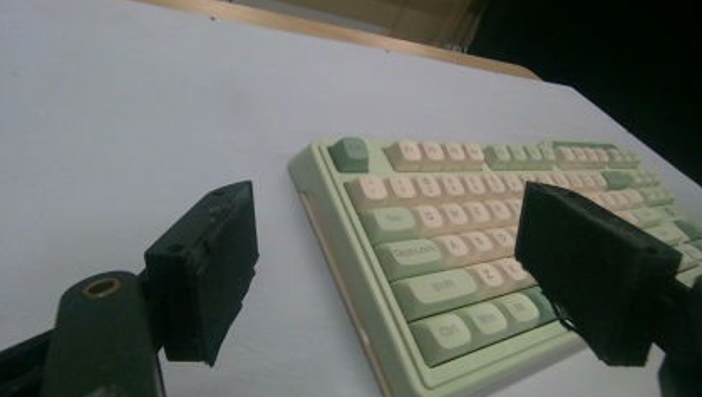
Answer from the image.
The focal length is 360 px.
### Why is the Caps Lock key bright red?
It isn't red; it's green.

### The point at (52, 144): more than 78 millimeters from the lens or not? True or false?
true

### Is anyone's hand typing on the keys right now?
No, no hand is visible.

### How far into the scene is the point at (565, 273), counting from the camera?
83 millimeters

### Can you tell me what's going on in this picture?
Two black gripper fingers reach toward a pale green and cream keyboard resting on a whitish surface.

### the depth at the keyboard at pixel (463, 248)?
183 millimeters

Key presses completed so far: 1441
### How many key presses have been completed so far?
1441 key presses

